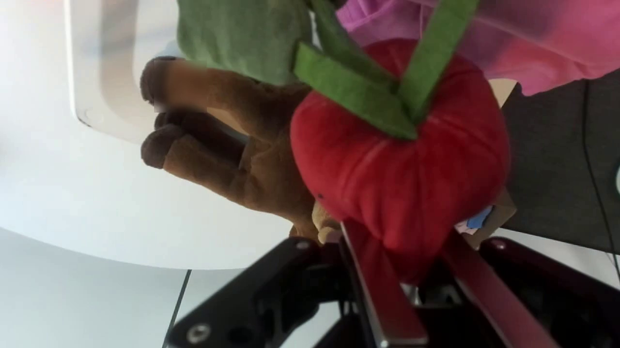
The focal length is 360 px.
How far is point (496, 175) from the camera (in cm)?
11.1
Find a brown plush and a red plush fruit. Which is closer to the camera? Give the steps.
Brown plush: pixel (223, 166), depth: about 24.3 cm
Red plush fruit: pixel (408, 186), depth: about 10.7 cm
Comparison: 10.7 < 24.3
Closer to the camera: red plush fruit
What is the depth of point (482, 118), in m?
0.11
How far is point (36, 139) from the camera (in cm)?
51.7
